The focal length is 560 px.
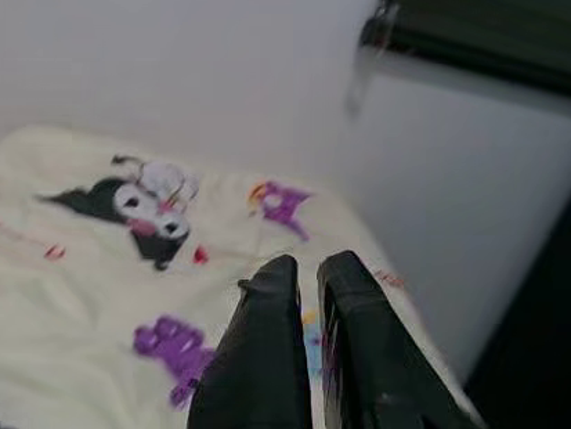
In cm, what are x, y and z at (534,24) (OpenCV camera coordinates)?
(40.4, -31.0, 94.1)

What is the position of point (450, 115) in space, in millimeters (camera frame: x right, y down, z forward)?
(284, -172, 998)

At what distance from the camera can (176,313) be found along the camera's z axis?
61.3cm

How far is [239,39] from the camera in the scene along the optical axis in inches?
34.28

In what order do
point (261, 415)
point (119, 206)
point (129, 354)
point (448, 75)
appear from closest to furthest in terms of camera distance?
point (261, 415)
point (129, 354)
point (119, 206)
point (448, 75)

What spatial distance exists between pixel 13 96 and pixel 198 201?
1.078ft

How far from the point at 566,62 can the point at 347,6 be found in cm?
39.8

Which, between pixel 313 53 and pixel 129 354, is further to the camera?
pixel 313 53

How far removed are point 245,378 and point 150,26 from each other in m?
0.85

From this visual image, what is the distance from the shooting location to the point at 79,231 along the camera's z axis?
67.9cm

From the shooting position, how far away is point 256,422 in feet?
0.21

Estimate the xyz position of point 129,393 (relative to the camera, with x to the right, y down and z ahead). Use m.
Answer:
(-0.138, 0.157, 0.489)

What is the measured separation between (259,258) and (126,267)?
19.7 cm

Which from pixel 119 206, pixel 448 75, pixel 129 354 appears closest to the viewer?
pixel 129 354

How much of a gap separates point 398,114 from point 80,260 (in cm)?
59.4

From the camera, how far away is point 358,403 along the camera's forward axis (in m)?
0.07

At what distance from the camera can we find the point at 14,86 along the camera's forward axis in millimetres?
831

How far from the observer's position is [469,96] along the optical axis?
3.242ft

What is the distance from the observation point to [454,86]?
975mm

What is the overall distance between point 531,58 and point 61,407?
2.924 ft

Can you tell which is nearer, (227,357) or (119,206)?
(227,357)

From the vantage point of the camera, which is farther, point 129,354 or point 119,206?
point 119,206

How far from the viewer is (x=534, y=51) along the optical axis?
962 mm
